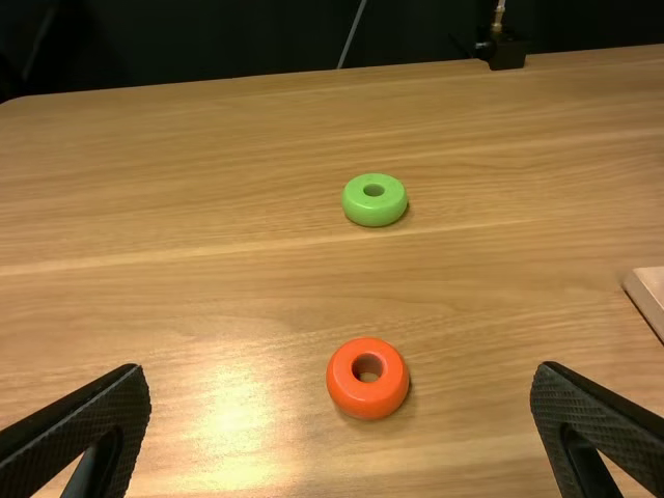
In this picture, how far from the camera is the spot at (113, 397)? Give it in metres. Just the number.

0.070

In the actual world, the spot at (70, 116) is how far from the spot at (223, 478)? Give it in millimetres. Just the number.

494

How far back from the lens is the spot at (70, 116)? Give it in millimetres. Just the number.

498

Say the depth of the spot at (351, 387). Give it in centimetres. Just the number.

20.2

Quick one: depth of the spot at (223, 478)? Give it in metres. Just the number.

0.192

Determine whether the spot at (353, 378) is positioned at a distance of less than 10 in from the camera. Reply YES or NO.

YES

